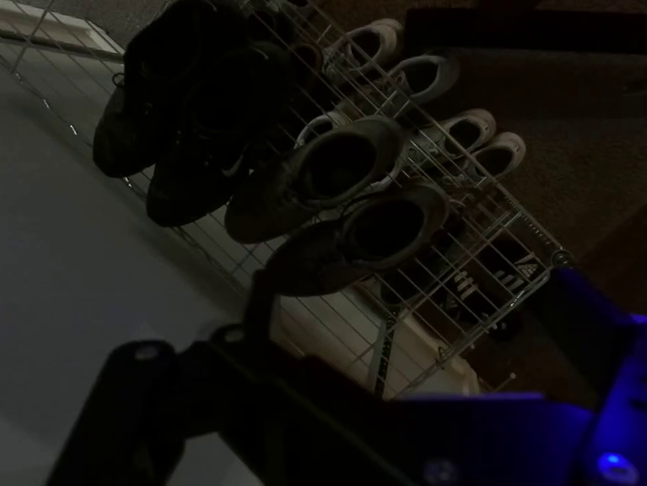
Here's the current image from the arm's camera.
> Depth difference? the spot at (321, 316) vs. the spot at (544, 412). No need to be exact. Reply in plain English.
It's 0.40 m farther away.
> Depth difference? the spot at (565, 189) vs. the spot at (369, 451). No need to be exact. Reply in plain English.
It's 1.14 m farther away.
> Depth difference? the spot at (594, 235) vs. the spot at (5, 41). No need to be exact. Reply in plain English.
It's 0.79 m farther away.
